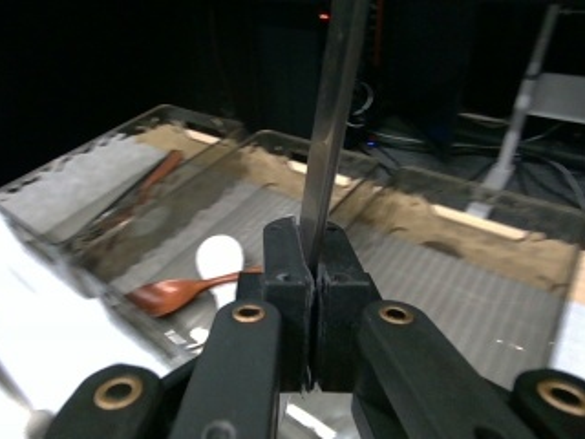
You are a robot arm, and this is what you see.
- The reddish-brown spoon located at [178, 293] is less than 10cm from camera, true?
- Nope.
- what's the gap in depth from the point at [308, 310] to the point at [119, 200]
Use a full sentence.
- The distance from the camera to the point at [119, 200] exceeds that to the point at [308, 310] by 42.6cm.
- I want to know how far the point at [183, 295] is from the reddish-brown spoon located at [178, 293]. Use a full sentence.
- The distance separating the point at [183, 295] and the reddish-brown spoon located at [178, 293] is roughly 0.6cm.
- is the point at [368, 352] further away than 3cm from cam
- Yep.
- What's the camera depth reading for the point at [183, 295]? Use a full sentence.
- In this image, the depth of the point at [183, 295] is roughly 35.6cm.
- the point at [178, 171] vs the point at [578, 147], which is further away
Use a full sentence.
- Of the pair the point at [178, 171] and the point at [578, 147], the one farther out is the point at [578, 147].
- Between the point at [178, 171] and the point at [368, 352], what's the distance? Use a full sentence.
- In the real scene, the point at [178, 171] and the point at [368, 352] are separated by 38.6cm, point to point.
